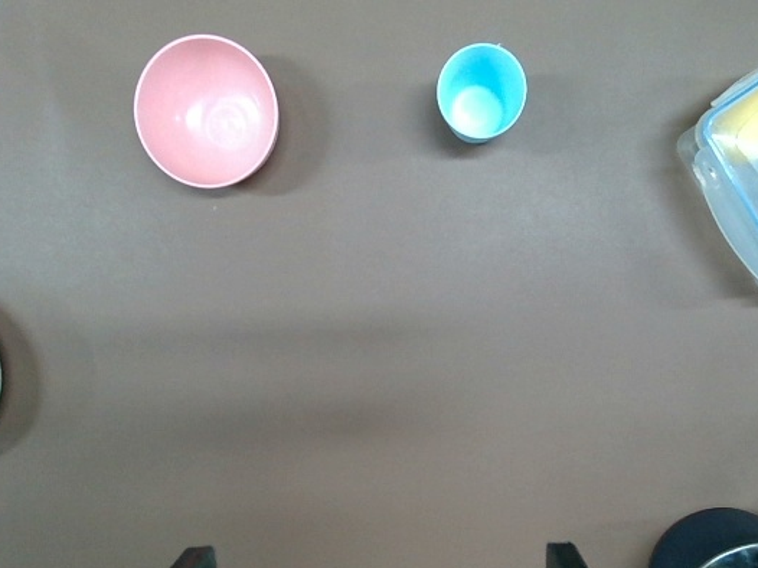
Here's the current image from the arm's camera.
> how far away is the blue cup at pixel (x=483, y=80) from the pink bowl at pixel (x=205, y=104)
About 27.4 centimeters.
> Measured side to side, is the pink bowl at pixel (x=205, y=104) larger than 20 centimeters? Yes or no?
No.
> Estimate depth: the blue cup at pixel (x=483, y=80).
About 53.2 centimeters.
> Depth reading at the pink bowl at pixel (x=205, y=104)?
About 54.7 centimeters.
